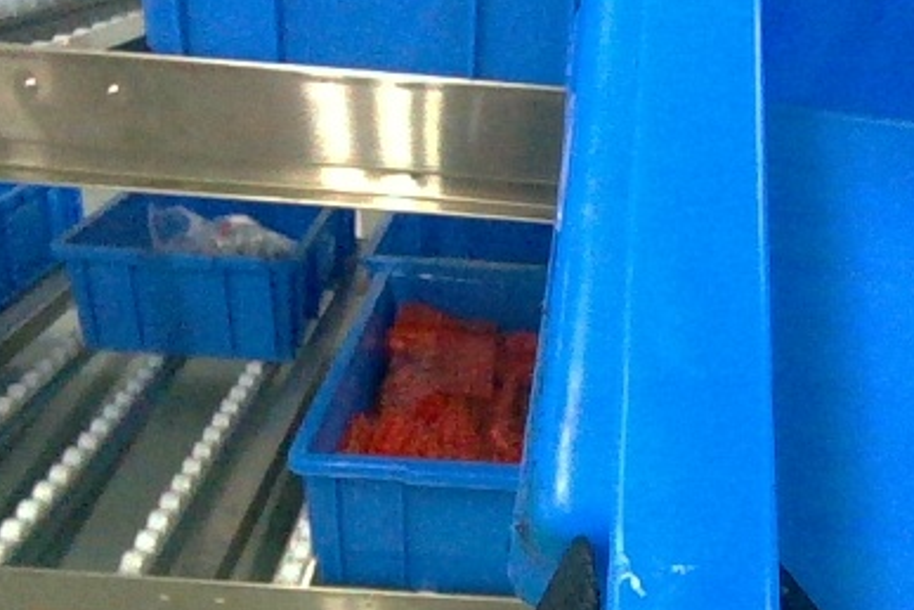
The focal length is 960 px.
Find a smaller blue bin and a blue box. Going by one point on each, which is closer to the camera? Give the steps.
Smaller blue bin: pixel (397, 523), depth ≈ 92.7 cm
Blue box: pixel (145, 299), depth ≈ 131.2 cm
Compare the depths: 92.7 < 131.2
Answer: smaller blue bin
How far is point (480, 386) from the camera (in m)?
1.16
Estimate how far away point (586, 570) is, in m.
0.09
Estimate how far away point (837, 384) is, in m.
0.27
